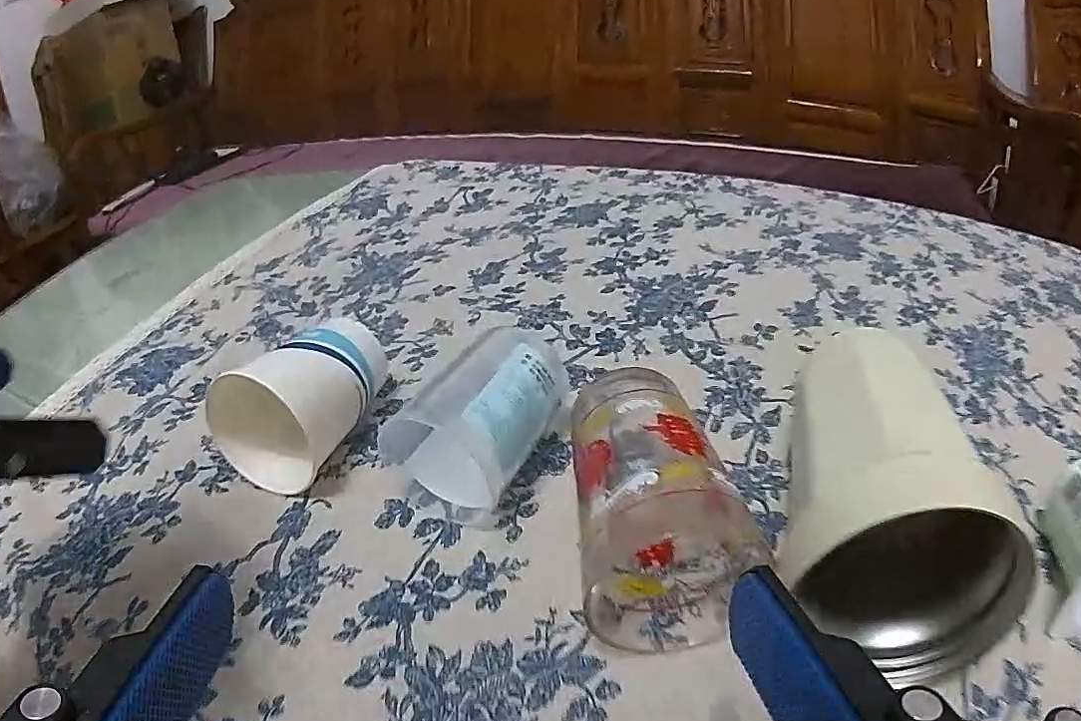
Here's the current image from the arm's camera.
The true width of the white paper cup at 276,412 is 5.8 centimetres.
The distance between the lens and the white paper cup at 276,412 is 29.0 centimetres.
